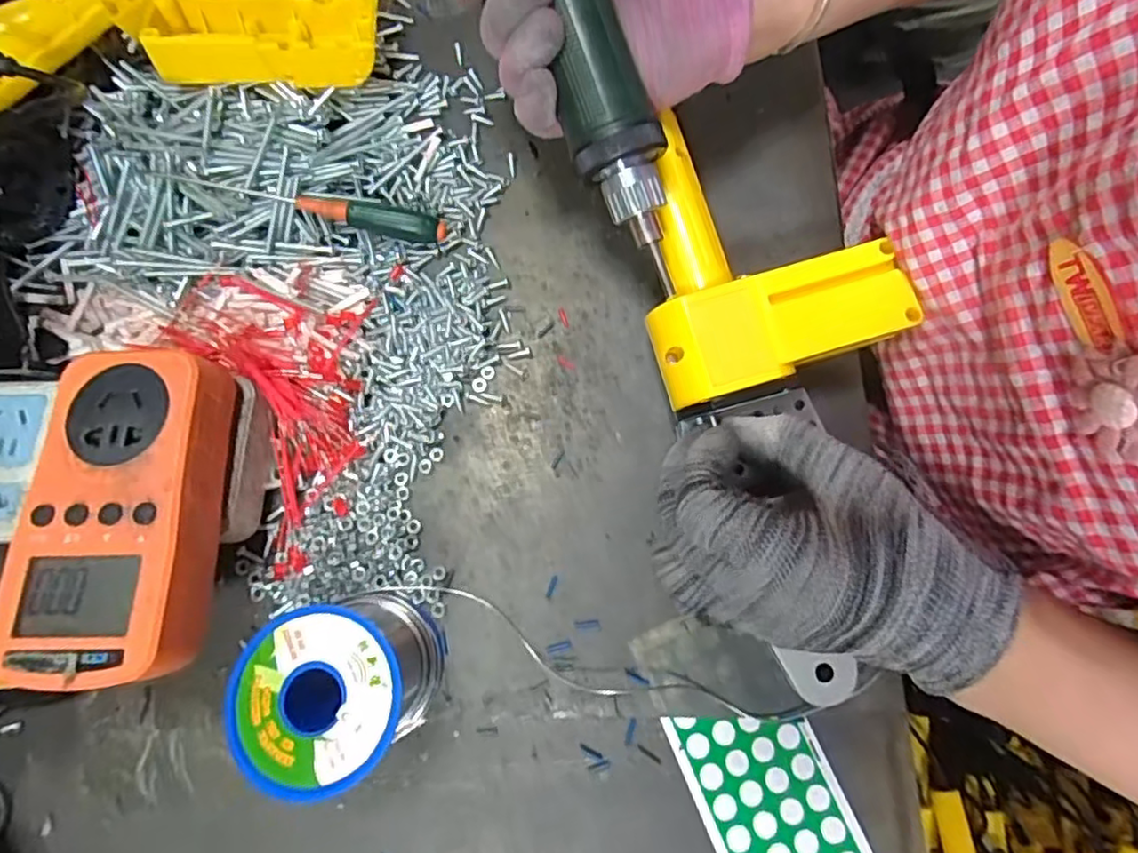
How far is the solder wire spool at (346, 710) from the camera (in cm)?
26.8
